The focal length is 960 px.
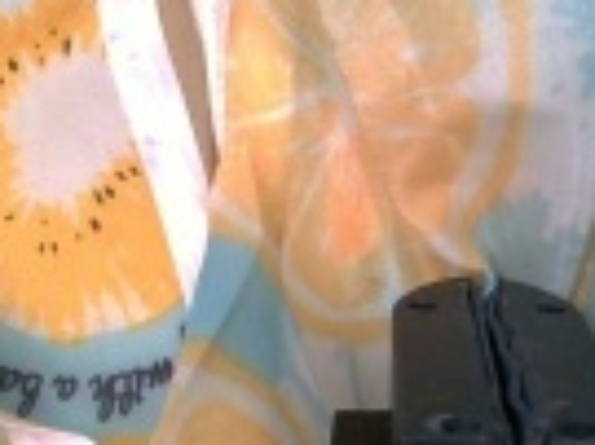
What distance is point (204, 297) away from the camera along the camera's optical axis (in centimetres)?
9.6

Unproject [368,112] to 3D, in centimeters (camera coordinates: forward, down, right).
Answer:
(10.3, -1.2, 0.8)

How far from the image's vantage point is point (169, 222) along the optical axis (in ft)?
0.32

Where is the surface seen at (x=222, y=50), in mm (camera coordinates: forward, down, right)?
(101, -18, -7)

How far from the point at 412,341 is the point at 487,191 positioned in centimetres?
2.1

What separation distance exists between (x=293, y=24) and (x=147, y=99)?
0.056ft

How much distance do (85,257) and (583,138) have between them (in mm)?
52

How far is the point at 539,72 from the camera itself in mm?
97

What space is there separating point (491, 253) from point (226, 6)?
0.124 ft

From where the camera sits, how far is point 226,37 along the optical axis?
10.1 centimetres

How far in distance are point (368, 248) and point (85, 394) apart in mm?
32

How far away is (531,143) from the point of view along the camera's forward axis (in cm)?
9.8

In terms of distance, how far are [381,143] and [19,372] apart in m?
0.04

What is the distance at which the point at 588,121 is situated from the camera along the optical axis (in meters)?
0.10

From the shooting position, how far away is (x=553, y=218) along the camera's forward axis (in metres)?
0.10

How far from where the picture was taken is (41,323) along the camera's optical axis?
9.7 centimetres

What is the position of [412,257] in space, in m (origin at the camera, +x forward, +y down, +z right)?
(0.102, 0.004, 0.012)

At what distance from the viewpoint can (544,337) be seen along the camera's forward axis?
8.7cm
